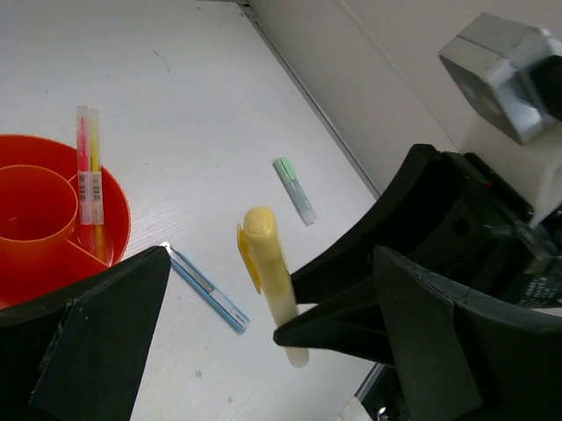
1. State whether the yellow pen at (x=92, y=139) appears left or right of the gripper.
Left.
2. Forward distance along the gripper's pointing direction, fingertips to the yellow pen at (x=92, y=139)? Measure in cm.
15.2 centimeters.
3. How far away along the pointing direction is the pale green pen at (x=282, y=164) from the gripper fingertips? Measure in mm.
338 millimeters.
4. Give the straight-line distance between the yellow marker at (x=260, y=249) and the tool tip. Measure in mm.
5 millimeters.
